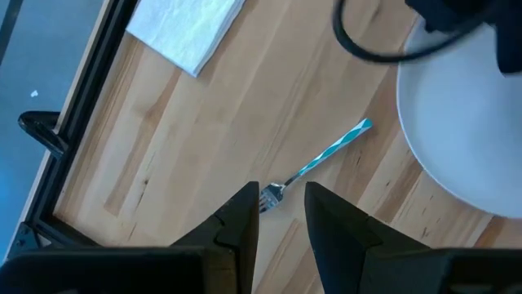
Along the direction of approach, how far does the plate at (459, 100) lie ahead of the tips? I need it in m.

0.195 m from the fingertips.

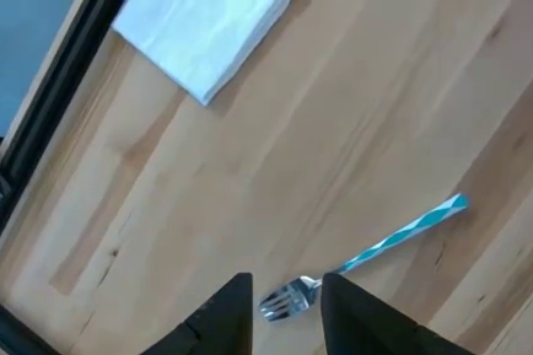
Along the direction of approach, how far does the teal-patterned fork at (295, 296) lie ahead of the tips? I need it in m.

0.186 m from the fingertips.

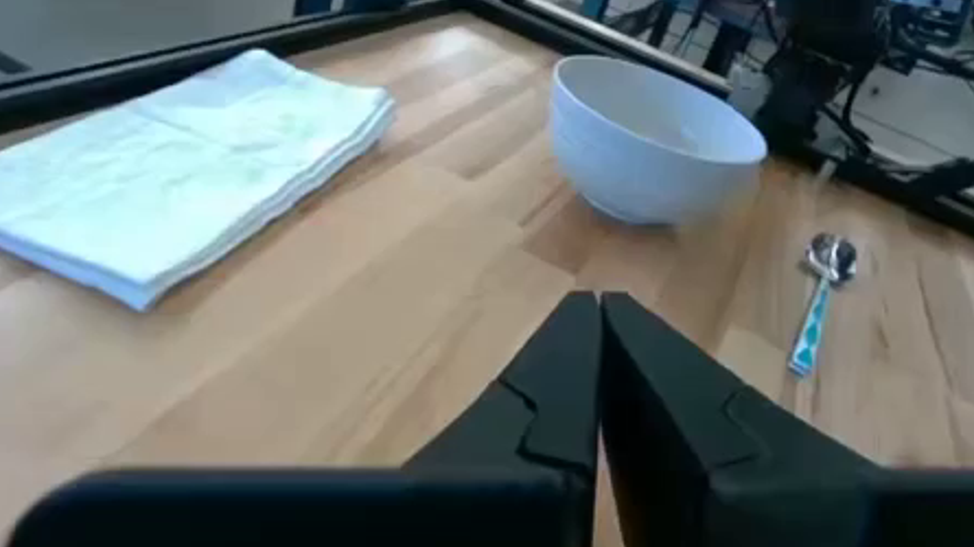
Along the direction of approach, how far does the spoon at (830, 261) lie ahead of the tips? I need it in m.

0.373 m from the fingertips.

